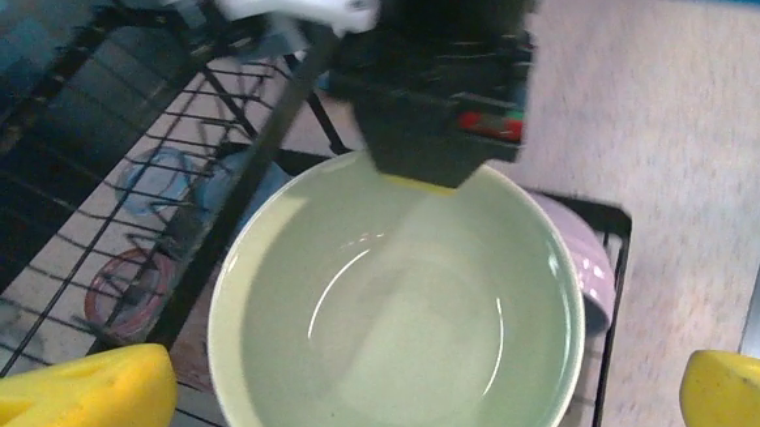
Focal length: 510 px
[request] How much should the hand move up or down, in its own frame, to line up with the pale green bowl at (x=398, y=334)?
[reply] Shift 10.8cm down.
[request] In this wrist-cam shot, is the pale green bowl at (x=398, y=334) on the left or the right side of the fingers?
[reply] Looks like left.
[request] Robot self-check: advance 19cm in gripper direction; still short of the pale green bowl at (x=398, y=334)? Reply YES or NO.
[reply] NO
